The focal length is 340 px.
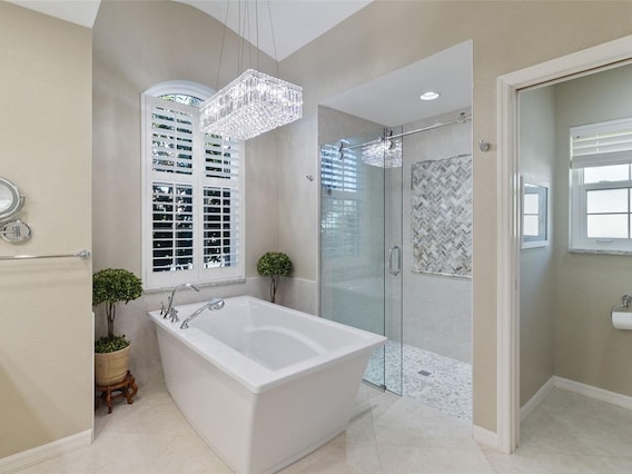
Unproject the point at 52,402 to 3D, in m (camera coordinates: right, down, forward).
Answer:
(-1.64, 1.03, 2.13)

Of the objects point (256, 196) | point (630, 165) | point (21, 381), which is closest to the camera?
point (21, 381)

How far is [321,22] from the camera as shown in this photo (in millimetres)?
3240

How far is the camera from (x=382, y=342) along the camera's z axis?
2.22m

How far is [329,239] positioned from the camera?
344 centimetres

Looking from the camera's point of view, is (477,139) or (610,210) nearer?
(477,139)

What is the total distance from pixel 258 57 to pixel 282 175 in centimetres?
131

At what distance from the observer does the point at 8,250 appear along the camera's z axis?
2012 mm

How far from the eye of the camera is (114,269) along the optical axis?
8.88 ft

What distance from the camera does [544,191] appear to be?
2.87m

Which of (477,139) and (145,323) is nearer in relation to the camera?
(477,139)

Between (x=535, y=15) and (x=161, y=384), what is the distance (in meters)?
3.87

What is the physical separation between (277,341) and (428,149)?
2587 millimetres

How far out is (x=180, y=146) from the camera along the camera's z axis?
3.23m

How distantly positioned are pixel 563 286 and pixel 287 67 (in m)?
3.52

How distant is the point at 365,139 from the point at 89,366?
111 inches

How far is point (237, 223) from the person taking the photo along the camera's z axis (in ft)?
12.0

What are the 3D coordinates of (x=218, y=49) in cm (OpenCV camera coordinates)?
(-100, -192, 350)

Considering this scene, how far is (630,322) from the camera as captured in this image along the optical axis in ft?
8.44

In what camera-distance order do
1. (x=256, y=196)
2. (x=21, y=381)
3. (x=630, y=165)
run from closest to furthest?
(x=21, y=381)
(x=630, y=165)
(x=256, y=196)

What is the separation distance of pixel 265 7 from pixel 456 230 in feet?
9.42

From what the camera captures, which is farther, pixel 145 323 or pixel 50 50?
pixel 145 323

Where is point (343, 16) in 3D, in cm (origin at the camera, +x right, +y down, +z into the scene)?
(25, -201, 310)
